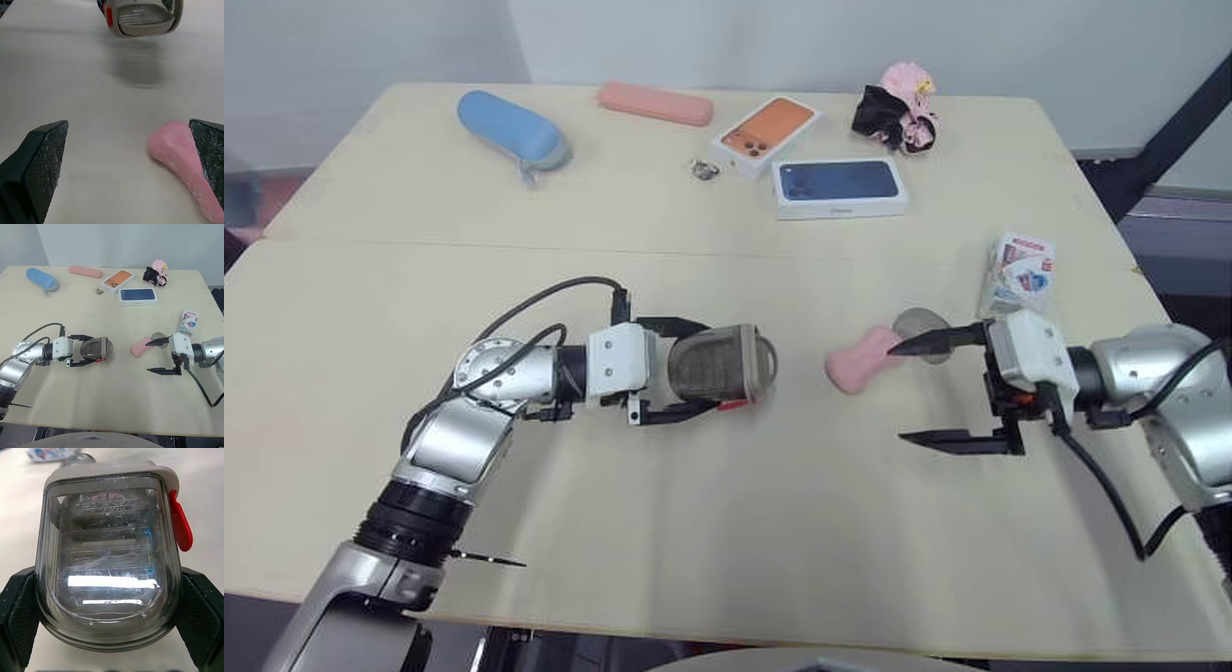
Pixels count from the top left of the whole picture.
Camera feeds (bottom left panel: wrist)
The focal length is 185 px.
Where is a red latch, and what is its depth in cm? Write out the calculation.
Pixel: (181, 523)
Opposite edges: (170, 490), (187, 550)
Size in pixels = √((187 − 170)² + (550 − 490)²) = 62 px
True size ≈ 3.2 cm
Depth = focal length × true size / size in pixels = 185 × 3.2 / 62 = 9.5 cm
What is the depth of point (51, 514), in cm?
9.2
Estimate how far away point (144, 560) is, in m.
0.078
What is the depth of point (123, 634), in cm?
6.9
